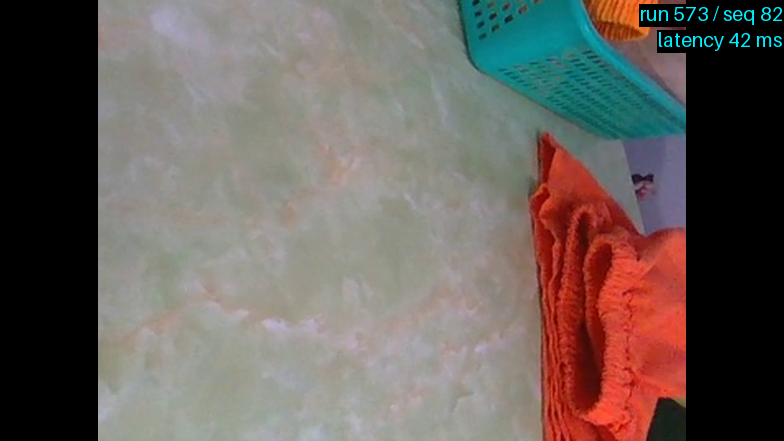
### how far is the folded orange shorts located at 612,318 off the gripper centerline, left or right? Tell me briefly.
Something like 7.9 inches to the right.

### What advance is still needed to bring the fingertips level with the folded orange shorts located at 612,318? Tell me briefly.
About 11.5 inches along the axis.

